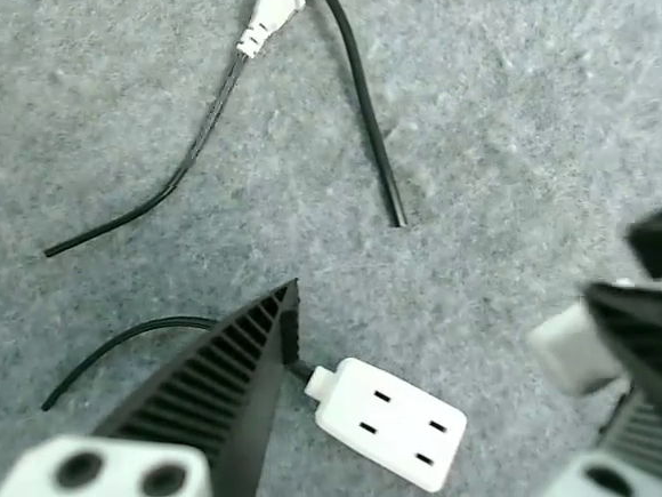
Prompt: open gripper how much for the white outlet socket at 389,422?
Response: 0.029 m

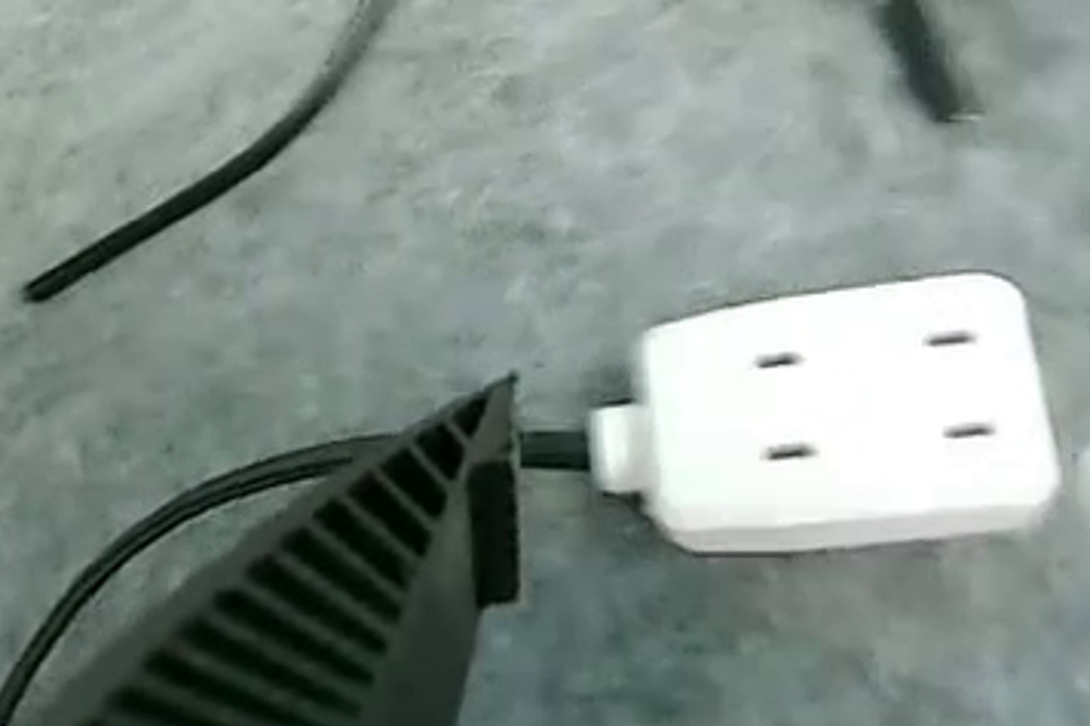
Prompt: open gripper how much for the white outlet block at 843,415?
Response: 0.032 m

